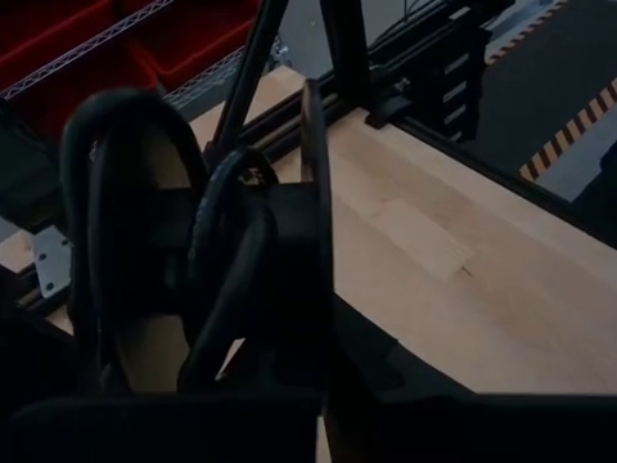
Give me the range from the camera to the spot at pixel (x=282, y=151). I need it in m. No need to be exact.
0.51 metres or so.
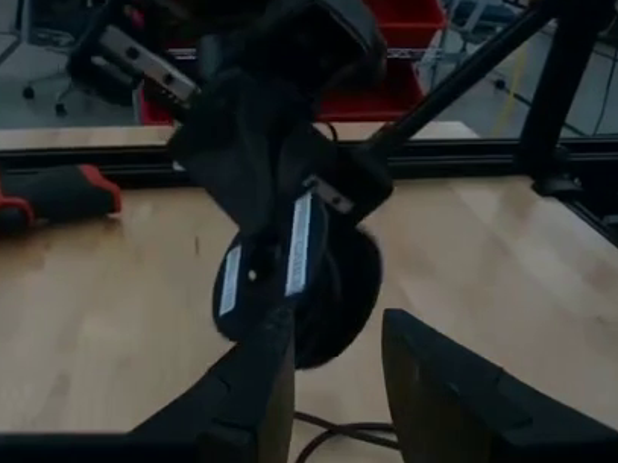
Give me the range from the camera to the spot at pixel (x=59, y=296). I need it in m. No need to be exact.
0.38 metres or so.
